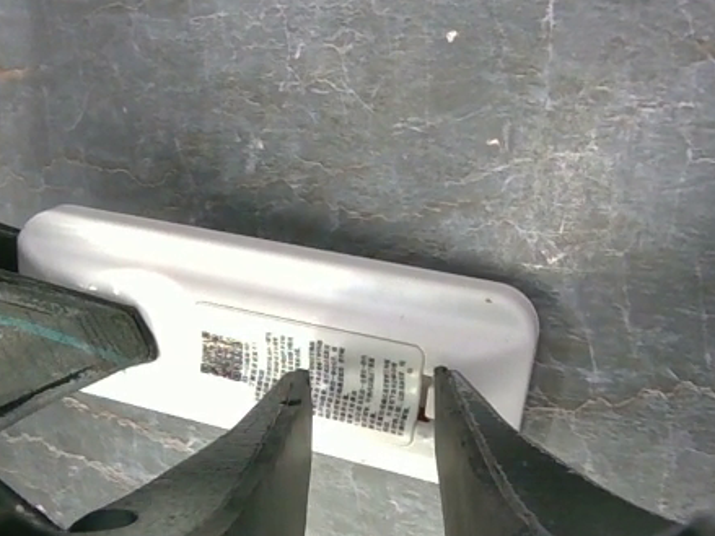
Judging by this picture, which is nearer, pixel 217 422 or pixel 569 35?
pixel 569 35

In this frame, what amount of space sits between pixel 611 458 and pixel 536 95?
8.2 cm

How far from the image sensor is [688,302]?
14.1 centimetres

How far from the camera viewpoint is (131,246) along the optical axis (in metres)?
0.17

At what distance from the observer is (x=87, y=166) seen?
245mm

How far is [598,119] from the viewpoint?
0.479 feet

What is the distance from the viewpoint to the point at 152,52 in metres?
0.22

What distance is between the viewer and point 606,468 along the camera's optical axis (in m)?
0.16

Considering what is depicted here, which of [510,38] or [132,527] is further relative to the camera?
[510,38]

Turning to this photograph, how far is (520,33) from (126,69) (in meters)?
0.13

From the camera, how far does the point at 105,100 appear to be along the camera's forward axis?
234 mm

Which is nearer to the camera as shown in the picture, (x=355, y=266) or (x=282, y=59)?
(x=355, y=266)

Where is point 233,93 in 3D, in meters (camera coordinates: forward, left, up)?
(0.202, 0.035, 0.049)

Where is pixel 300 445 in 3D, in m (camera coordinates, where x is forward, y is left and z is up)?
(0.121, 0.010, -0.031)

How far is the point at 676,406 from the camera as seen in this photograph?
14.5cm

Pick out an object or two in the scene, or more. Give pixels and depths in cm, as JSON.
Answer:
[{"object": "remote", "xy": [311, 336], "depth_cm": 15.9}]

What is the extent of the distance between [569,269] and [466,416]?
0.186 ft
